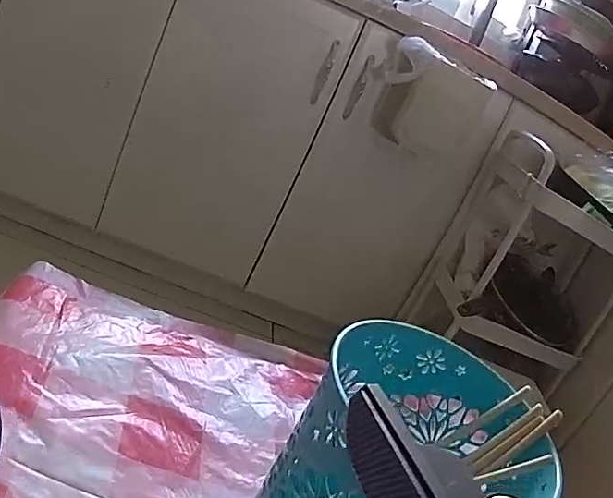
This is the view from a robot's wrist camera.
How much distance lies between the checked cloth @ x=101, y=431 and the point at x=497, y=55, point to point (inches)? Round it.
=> ~65 inches
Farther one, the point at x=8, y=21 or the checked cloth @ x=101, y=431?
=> The point at x=8, y=21 is further.
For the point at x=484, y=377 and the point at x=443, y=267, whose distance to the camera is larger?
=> The point at x=443, y=267 is more distant.
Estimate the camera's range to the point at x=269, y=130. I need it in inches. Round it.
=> It's about 46 inches away.
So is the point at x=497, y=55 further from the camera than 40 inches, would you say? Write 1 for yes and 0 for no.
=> 1
